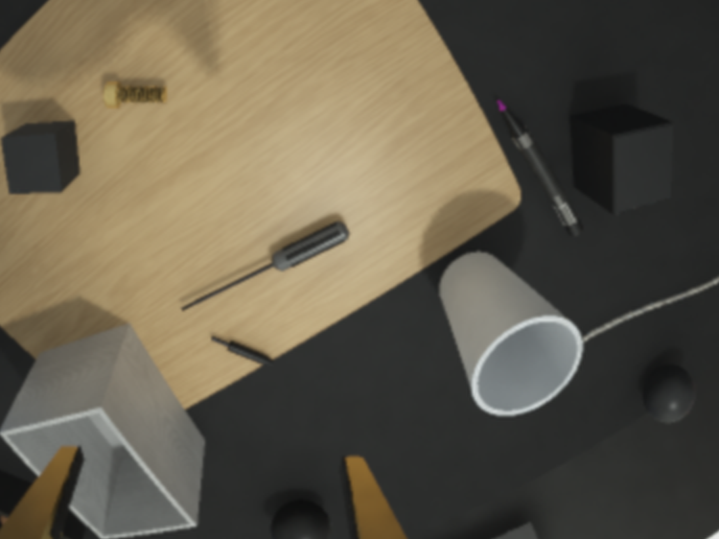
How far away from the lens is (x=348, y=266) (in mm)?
330

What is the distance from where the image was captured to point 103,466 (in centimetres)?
34.6

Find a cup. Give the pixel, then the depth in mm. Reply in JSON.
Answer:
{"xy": [494, 314], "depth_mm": 274}

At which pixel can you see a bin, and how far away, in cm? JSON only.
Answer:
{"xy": [134, 412], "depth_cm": 28.5}

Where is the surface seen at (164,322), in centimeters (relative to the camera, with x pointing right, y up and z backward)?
(-13.3, -3.7, -32.6)

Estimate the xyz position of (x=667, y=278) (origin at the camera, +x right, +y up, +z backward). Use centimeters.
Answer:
(27.9, -0.7, -39.8)

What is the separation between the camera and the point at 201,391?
0.360 m

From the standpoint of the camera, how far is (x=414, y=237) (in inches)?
12.95

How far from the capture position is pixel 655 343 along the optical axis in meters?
0.435

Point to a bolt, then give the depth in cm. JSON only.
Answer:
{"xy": [132, 95], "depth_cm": 24.1}

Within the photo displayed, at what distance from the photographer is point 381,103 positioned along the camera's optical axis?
283mm

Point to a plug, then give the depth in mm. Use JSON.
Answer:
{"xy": [245, 352], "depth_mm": 340}

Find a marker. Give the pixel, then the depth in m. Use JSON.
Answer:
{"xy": [542, 172], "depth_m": 0.313}

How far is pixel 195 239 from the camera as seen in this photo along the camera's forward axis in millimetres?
301

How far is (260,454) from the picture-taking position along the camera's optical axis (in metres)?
0.408

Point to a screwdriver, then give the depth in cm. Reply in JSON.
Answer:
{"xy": [293, 253], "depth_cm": 30.3}

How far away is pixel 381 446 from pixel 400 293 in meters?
0.157
